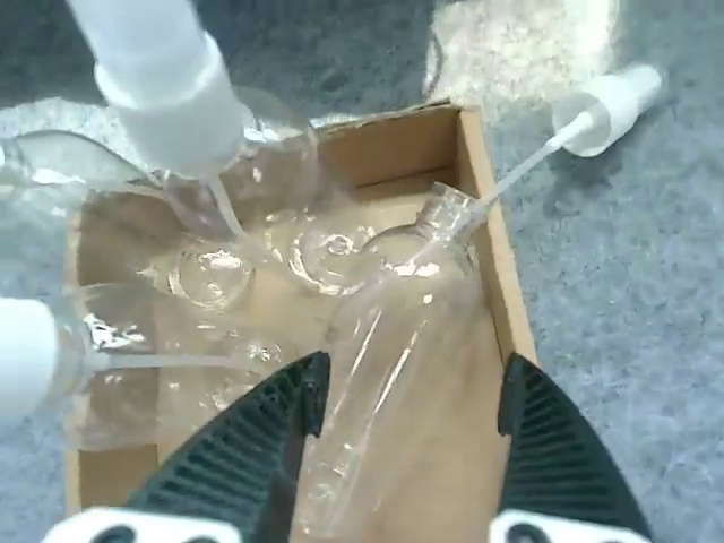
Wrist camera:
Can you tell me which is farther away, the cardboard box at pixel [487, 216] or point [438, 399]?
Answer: point [438, 399]
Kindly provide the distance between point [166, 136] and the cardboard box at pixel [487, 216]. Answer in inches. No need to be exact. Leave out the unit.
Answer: 4
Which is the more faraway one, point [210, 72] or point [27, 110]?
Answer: point [27, 110]
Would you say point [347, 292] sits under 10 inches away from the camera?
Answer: Yes.
